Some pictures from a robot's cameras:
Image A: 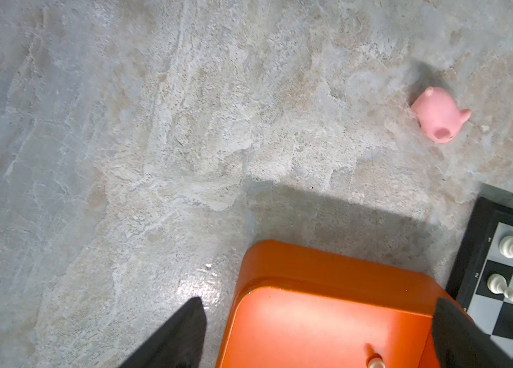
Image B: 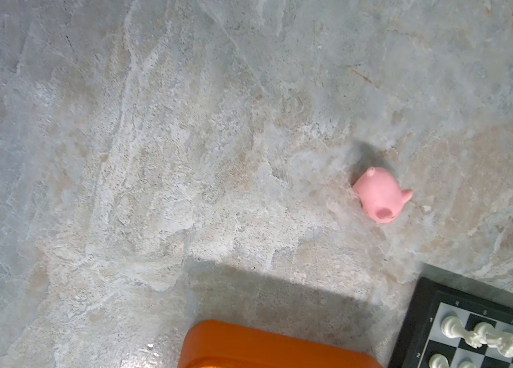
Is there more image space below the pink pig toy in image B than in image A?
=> No
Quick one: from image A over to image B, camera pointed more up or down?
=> Up
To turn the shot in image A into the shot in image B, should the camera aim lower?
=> No
